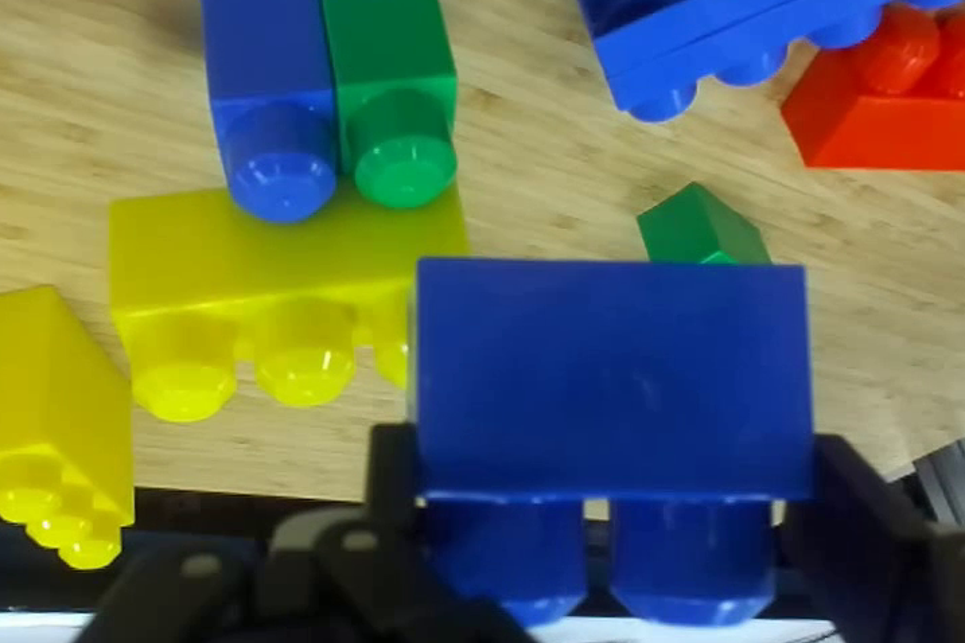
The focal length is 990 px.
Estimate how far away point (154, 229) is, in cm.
26.4
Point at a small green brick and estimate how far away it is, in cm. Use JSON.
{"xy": [697, 232], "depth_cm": 42.2}
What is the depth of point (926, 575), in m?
0.12
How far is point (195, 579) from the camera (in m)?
0.11
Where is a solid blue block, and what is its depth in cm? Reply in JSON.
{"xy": [607, 373], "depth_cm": 15.4}
